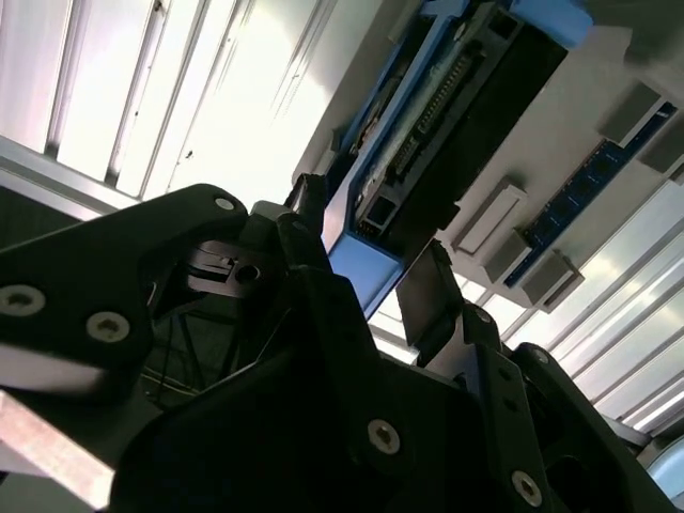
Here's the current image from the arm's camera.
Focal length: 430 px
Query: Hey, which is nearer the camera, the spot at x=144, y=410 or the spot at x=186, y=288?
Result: The spot at x=144, y=410
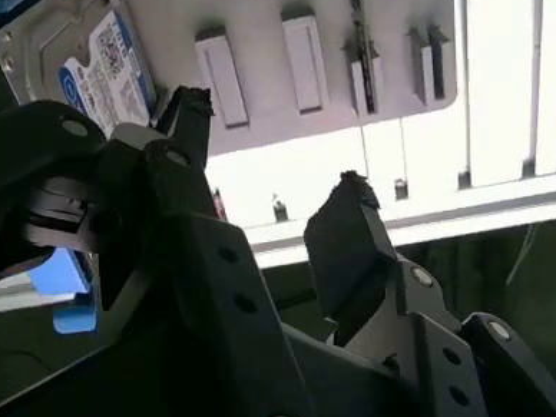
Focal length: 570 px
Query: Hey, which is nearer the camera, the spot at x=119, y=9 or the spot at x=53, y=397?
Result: The spot at x=53, y=397
